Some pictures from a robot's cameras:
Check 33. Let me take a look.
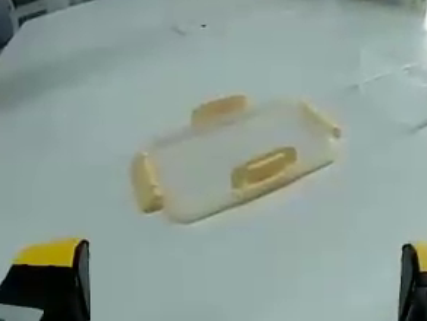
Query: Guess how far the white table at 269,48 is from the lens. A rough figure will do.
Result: 0.48 m
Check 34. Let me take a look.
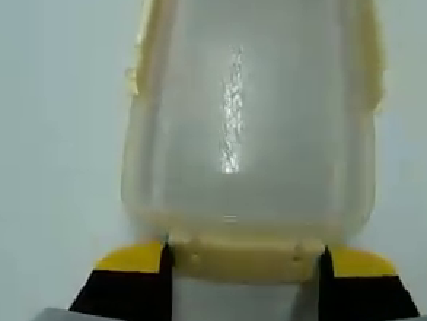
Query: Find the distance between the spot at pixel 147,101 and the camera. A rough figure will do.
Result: 0.14 m
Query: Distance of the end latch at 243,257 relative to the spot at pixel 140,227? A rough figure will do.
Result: 0.05 m
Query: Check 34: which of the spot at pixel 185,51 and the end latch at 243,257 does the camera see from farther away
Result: The spot at pixel 185,51
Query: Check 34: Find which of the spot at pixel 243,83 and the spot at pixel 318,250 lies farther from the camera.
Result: The spot at pixel 243,83
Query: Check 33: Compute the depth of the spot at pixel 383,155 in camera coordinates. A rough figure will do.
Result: 0.27 m
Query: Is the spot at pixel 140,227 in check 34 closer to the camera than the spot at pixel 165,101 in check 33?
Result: Yes
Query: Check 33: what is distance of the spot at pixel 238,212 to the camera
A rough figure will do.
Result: 0.25 m
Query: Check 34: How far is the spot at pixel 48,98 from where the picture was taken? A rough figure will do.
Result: 0.15 m
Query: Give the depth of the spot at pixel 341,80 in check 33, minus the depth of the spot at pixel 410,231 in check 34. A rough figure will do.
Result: 0.26 m
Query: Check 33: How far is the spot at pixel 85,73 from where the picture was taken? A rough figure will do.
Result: 0.49 m
